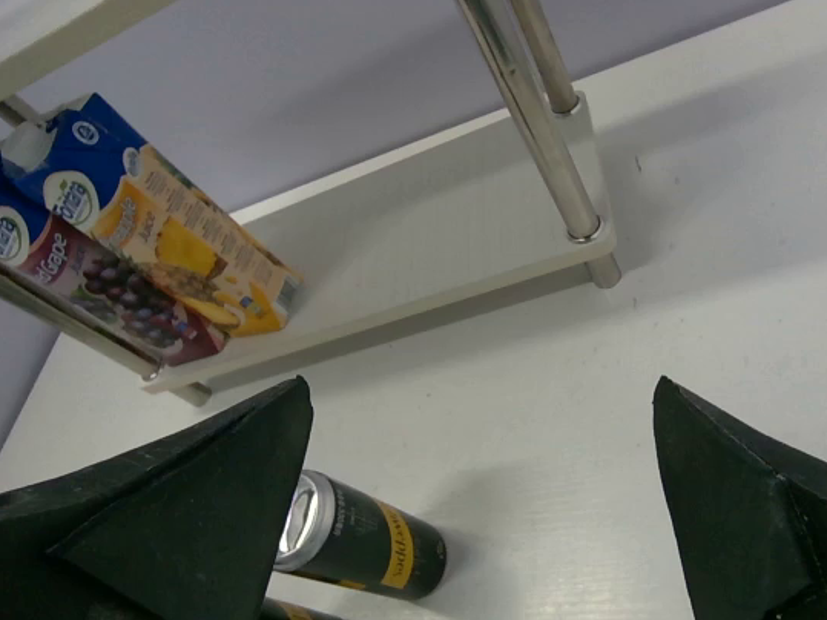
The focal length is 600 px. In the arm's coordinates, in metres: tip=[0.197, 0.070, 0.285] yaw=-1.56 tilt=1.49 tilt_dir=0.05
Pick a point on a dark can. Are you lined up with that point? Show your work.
Dark can: at (345, 539)
Going straight down, the gripper lands at: (689, 597)
Offset right in the image ≈ -0.163 m
Offset up in the image ≈ 0.021 m
Image right, in the arm's axes = (cos(yaw), sin(yaw)) = (cos(-1.56), sin(-1.56)) = (0.011, -1.000)
Image up, in the arm's axes = (-sin(yaw), cos(yaw)) = (1.000, 0.011)
Move = offset right * image right + offset up * image up = -0.163 * (0.011, -1.000) + 0.021 * (1.000, 0.011) = (0.019, 0.163) m
Target = tip + move = (0.197, 0.070) + (0.019, 0.163) = (0.216, 0.233) m
Length of the move = sqrt(0.019^2 + 0.163^2) = 0.164 m
Lined up (within 0.02 m)? 0.164 >= 0.02, so no
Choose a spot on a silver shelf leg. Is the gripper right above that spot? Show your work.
Silver shelf leg: at (577, 218)
Going straight down, the gripper lands at: (689, 597)
Offset right in the image ≈ -0.025 m
Offset up in the image ≈ 0.247 m
Image right, in the arm's axes = (cos(yaw), sin(yaw)) = (cos(-1.56), sin(-1.56)) = (0.011, -1.000)
Image up, in the arm's axes = (-sin(yaw), cos(yaw)) = (1.000, 0.011)
Move = offset right * image right + offset up * image up = -0.025 * (0.011, -1.000) + 0.247 * (1.000, 0.011) = (0.247, 0.028) m
Target = tip + move = (0.197, 0.070) + (0.247, 0.028) = (0.444, 0.098) m
Length of the move = sqrt(0.247^2 + 0.028^2) = 0.249 m
Lined up (within 0.02 m)? 0.249 >= 0.02, so no
